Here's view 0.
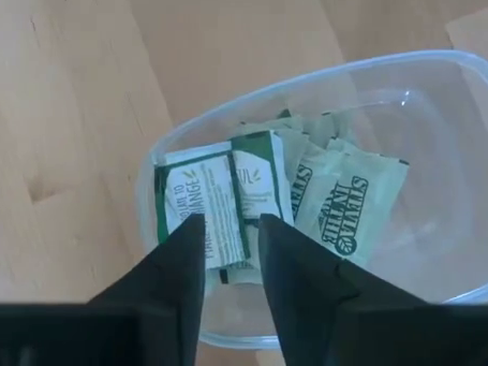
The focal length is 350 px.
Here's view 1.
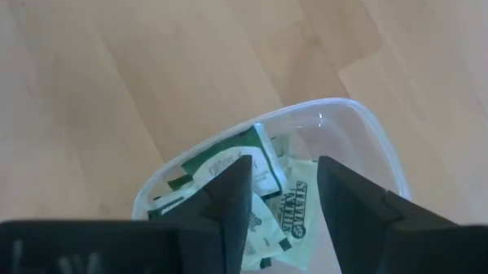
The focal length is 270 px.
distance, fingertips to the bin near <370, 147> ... 4 inches
